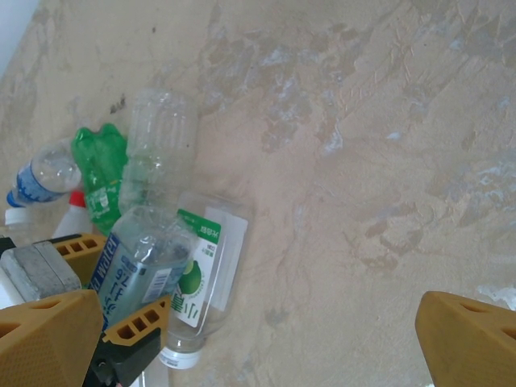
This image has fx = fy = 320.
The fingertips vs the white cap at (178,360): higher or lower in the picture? Higher
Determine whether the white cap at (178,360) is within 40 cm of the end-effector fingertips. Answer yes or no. Yes
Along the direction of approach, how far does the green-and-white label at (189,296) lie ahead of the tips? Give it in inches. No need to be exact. Roughly 5 in
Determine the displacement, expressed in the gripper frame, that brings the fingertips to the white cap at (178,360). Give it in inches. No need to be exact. 3 in left, then 7 in down, then 5 in forward
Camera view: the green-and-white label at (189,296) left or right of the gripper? Left
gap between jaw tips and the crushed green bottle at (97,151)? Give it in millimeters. Roughly 308 mm
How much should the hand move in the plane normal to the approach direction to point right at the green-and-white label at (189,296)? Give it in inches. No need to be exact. 2 in left, then 5 in down
